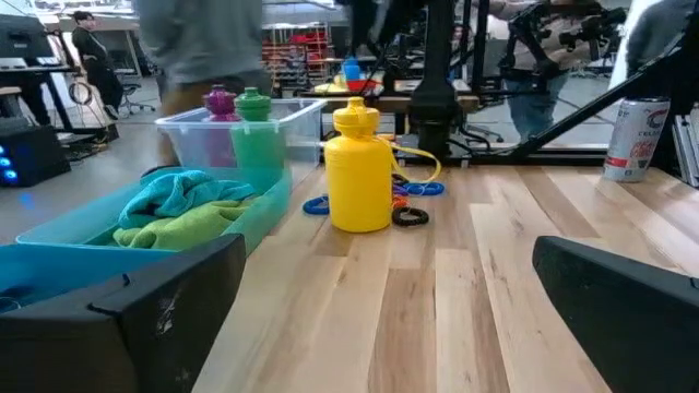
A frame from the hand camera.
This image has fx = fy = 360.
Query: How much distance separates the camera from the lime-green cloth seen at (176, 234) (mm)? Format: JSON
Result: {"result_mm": 396}
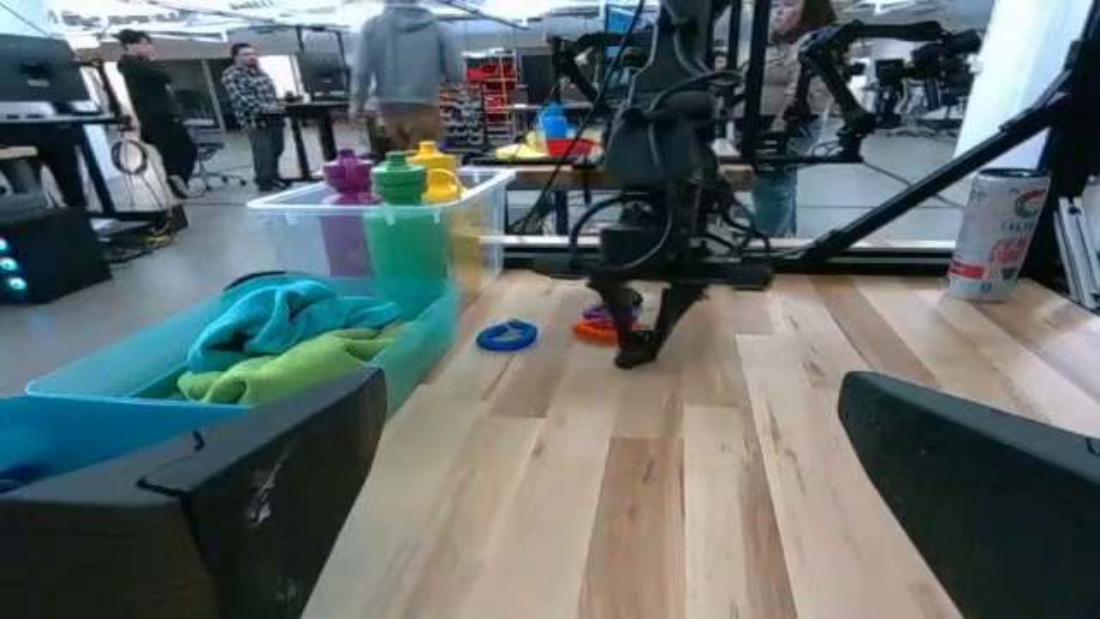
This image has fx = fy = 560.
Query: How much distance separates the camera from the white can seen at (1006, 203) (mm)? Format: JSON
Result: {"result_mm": 615}
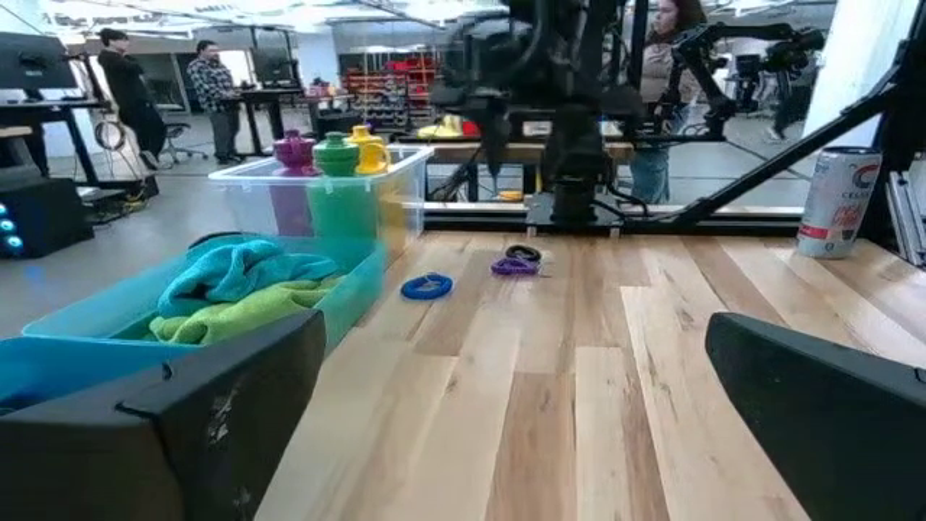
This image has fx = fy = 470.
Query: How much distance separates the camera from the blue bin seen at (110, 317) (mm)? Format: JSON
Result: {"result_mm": 445}
